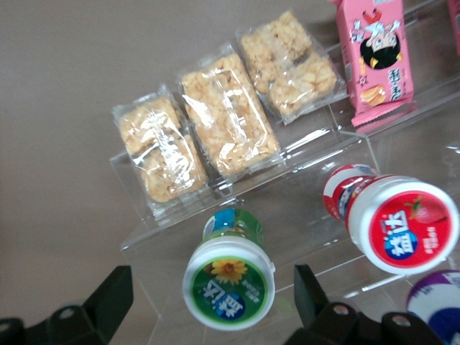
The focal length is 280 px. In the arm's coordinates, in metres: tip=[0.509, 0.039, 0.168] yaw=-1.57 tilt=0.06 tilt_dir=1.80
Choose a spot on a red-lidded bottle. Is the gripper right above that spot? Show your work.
Red-lidded bottle: pixel (402, 230)
Spot straight below the gripper: (216, 264)
Offset right in the picture ≈ 0.103 m
Offset up in the picture ≈ 0.020 m
Picture right, in the arm's axes = (cos(yaw), sin(yaw)) = (cos(-1.57), sin(-1.57)) = (0.001, -1.000)
Picture up, in the arm's axes = (-sin(yaw), cos(yaw)) = (1.000, 0.001)
Move = offset right × picture right + offset up × picture up = 0.103 × (0.001, -1.000) + 0.020 × (1.000, 0.001) = (0.020, -0.103) m
New position = tip + move = (0.509, 0.039) + (0.020, -0.103) = (0.529, -0.064) m
Distance to move = √(0.020² + (-0.103)²) = 0.105 m
Lined up (within 0.02 m)? 0.105 ≥ 0.02, so no
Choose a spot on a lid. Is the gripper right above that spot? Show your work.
Lid: pixel (212, 296)
Spot straight below the gripper: (216, 264)
Offset right in the picture ≈ -0.003 m
Offset up in the picture ≈ -0.020 m
Picture right, in the arm's axes = (cos(yaw), sin(yaw)) = (cos(-1.57), sin(-1.57)) = (0.001, -1.000)
Picture up, in the arm's axes = (-sin(yaw), cos(yaw)) = (1.000, 0.001)
Move = offset right × picture right + offset up × picture up = -0.003 × (0.001, -1.000) + (-0.020) × (1.000, 0.001) = (-0.020, 0.003) m
New position = tip + move = (0.509, 0.039) + (-0.020, 0.003) = (0.489, 0.042) m
Distance to move = √((-0.020)² + 0.003²) = 0.02022 m
Lined up (within 0.02 m)? 0.02022 ≥ 0.02, so no
